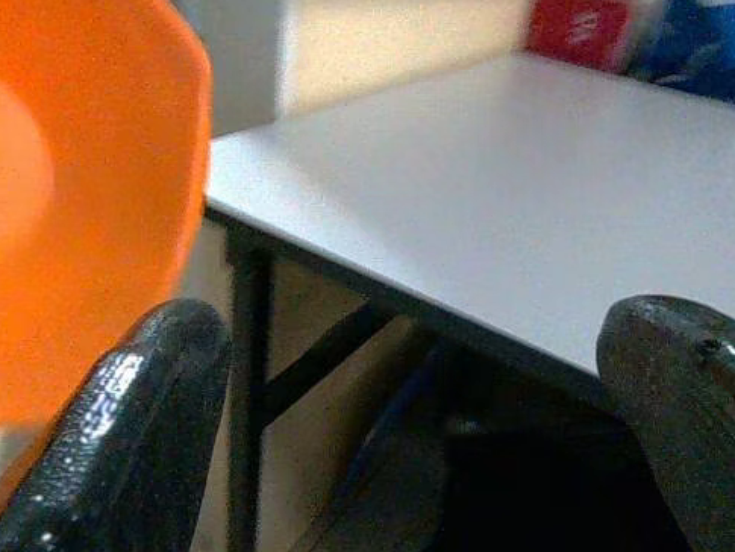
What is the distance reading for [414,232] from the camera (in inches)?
15.52

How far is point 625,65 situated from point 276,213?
2.258ft

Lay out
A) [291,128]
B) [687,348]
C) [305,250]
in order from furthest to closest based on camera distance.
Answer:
[291,128] → [305,250] → [687,348]

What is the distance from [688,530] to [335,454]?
0.896 meters

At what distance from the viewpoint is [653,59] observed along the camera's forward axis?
854 millimetres

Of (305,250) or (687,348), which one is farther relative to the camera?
(305,250)

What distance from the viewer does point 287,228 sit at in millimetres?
387

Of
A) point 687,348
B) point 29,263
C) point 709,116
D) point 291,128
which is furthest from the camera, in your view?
point 709,116

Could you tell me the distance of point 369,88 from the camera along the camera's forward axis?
644mm

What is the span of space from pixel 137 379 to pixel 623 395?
0.237 ft

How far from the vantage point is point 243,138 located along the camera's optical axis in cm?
49.9

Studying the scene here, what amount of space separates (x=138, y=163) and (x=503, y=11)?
0.734m

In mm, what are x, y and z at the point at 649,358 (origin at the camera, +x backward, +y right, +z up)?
(-85, 39, -11)

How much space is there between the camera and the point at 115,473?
0.197 feet

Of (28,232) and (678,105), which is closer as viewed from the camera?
(28,232)

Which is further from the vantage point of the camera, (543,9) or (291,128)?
(543,9)

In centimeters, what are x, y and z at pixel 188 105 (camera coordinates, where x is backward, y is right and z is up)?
(-27.3, -7.9, 7.6)

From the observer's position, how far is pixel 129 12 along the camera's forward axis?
26.5 centimetres

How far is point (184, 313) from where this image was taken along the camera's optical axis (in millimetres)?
87

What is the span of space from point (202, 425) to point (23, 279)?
0.218 meters

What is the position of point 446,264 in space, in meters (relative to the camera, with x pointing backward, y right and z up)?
(-0.364, 0.047, 0.007)

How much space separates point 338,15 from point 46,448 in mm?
549

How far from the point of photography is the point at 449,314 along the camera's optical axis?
0.328 metres
